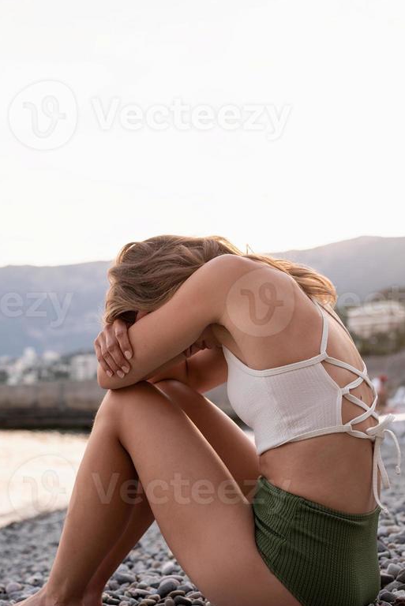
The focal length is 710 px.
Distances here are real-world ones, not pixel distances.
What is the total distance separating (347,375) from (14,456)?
14.7m

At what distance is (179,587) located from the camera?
2414 millimetres

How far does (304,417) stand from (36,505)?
24.2ft

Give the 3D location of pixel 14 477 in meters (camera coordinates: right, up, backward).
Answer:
(-3.01, -2.81, -11.30)

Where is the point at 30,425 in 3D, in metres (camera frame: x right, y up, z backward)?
(-7.11, -5.07, -29.14)

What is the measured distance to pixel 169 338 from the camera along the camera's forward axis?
190 cm

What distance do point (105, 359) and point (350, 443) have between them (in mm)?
679

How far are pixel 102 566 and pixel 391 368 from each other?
66.5 feet

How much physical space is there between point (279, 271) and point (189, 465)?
536mm

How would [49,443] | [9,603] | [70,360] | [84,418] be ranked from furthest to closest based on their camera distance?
[70,360] → [84,418] → [49,443] → [9,603]

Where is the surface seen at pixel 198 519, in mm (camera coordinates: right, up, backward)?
(-10, -535, -1745)

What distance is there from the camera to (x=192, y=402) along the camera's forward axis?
2122 millimetres

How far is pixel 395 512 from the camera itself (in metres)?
3.61

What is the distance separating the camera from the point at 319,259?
7125 millimetres

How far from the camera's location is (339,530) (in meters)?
1.71

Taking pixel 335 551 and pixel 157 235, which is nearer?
pixel 335 551

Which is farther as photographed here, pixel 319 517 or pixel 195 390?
pixel 195 390

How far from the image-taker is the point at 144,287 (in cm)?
196

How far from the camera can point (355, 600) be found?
5.81 feet

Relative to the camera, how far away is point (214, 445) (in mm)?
2112

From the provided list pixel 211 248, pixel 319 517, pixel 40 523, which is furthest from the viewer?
pixel 40 523

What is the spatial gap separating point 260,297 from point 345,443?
408 mm
